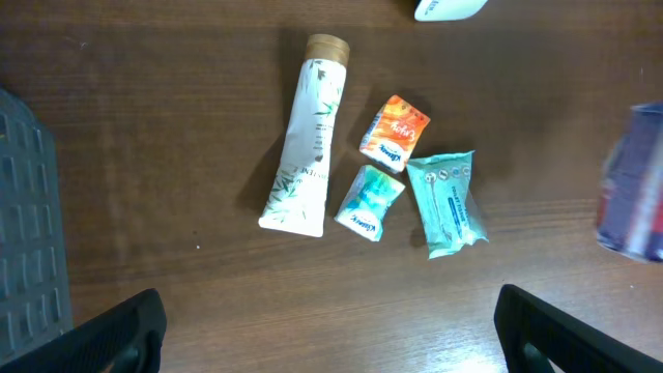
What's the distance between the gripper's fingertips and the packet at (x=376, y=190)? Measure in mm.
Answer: 277 millimetres
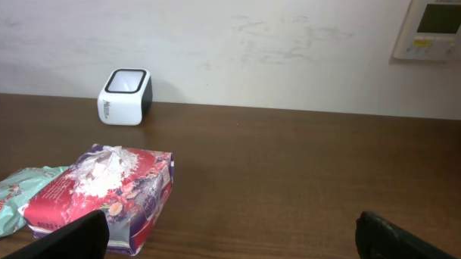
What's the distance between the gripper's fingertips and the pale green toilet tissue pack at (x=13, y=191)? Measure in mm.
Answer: 324 millimetres
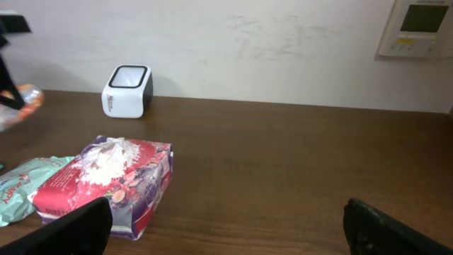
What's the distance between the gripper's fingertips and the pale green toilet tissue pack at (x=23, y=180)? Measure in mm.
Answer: 324 millimetres
